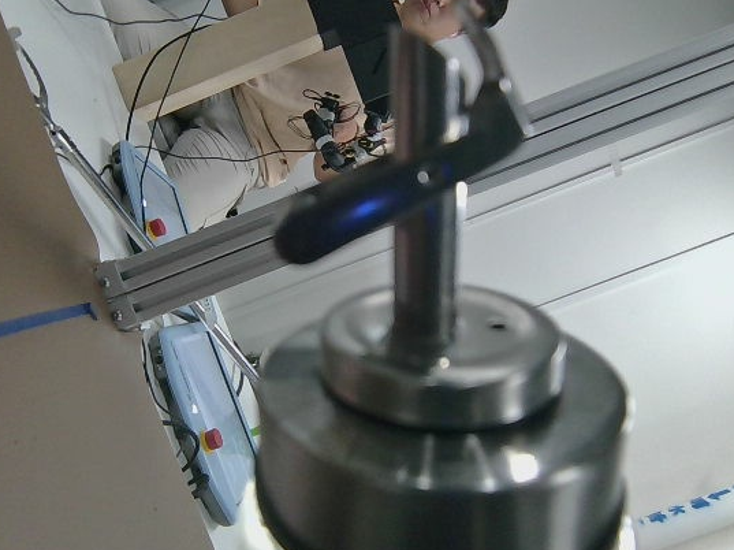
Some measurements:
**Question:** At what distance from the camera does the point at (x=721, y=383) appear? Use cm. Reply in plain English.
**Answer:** The point at (x=721, y=383) sits about 252.2 centimeters away.

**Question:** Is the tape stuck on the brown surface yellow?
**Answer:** No, it's blue.

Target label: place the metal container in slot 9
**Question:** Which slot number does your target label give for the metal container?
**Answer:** Slot 9

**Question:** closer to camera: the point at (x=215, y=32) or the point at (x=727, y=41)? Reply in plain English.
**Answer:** The point at (x=727, y=41) sits closer.

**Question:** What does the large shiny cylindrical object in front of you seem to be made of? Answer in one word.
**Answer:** Metal

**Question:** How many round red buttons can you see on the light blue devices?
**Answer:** Two red buttons

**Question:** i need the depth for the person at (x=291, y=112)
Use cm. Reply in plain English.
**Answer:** I'd estimate 165.7 centimeters.

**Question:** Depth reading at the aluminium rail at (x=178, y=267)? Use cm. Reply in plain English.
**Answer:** About 58.2 centimeters from the camera.

